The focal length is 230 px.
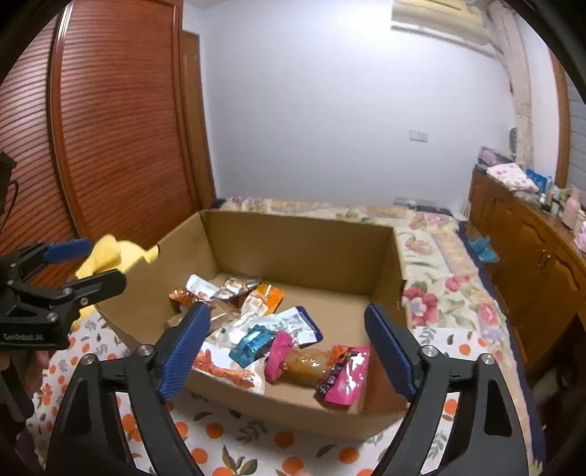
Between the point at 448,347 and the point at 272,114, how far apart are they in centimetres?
201.9

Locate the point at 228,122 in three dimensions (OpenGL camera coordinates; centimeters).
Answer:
(-56.0, 114.6, -189.4)

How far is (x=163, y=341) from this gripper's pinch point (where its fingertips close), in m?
0.074

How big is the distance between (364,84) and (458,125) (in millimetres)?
875

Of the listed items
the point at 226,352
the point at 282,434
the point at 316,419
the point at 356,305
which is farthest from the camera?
the point at 356,305

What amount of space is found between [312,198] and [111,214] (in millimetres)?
1708

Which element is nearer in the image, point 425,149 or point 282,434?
point 282,434

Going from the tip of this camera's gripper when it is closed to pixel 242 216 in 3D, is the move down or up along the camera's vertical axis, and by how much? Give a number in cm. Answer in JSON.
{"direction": "up", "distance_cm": 7.6}

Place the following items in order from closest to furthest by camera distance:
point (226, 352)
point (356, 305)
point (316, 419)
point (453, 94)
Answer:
point (316, 419) → point (226, 352) → point (356, 305) → point (453, 94)

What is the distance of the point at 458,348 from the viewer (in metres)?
0.222

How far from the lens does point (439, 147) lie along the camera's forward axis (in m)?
1.467

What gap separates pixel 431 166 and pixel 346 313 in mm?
1878

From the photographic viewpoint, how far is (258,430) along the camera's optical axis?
0.176 meters

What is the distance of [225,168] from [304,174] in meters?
0.821

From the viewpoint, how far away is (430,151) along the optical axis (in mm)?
1514

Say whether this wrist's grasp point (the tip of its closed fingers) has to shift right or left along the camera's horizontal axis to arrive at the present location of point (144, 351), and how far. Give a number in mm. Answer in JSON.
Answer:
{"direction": "left", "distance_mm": 56}

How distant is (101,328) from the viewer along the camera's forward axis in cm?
28.0

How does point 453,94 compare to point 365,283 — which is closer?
point 365,283

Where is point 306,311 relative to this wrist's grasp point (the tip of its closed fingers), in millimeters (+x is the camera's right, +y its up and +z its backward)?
(28, -65, -192)

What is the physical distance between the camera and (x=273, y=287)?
349 mm

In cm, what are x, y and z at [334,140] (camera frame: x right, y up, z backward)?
(40.2, 86.0, -174.4)

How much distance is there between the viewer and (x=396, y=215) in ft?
3.803

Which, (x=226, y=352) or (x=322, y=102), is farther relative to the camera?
(x=322, y=102)

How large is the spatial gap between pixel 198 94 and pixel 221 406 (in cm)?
227.7

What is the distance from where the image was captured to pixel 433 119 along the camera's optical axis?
4.481 feet

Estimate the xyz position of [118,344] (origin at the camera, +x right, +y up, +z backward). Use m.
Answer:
(-0.269, -0.163, -0.259)

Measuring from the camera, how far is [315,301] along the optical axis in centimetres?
33.7
